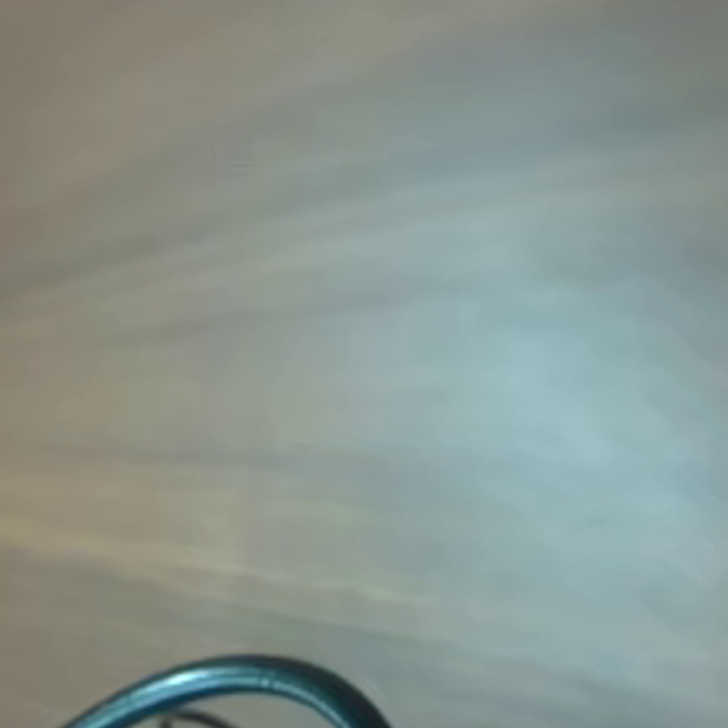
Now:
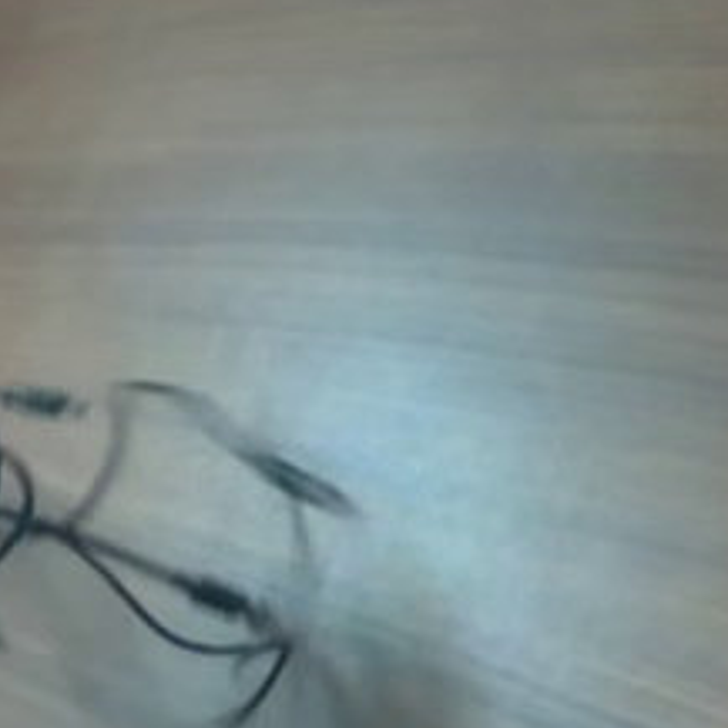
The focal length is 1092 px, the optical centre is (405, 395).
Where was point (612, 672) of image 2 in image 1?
[680, 642]
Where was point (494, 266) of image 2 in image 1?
[433, 176]
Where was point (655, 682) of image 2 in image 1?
out of view
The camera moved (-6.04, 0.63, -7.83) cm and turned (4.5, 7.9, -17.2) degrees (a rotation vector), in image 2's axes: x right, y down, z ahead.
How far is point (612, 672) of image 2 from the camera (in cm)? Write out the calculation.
Match in image 1: (680, 642)
Lens distortion: small
Corrected for the turn = (680, 642) rotated by (-4.5, -7.9, 17.2) degrees = (433, 776)
Disparity in x = 433 - 612 = -179 px
Pixels from centre = 433 - 405 = 28 px
Depth = (focal length × move right - pixels from centre × move ahead) / disparity = (1092 × (-6.04) - 28 × (-7.83)) / (-179) = (-6595.68 - (-219.24)) / (-179) = -6376.44 / (-179) = 35.6 cm
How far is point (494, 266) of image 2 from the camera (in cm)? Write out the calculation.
Match in image 1: (433, 176)
Lens distortion: small
Corrected for the turn = (433, 176) rotated by (-4.5, -7.9, 17.2) degrees = (335, 258)
Disparity in x = 335 - 494 = -159 px
Pixels from centre = 335 - 405 = -70 px
Depth = (focal length × move right - pixels from centre × move ahead) / disparity = (1092 × (-6.04) - (-70) × (-7.83)) / (-159) = (-6595.68 - 548.1) / (-159) = -7143.78 / (-159) = 44.9 cm
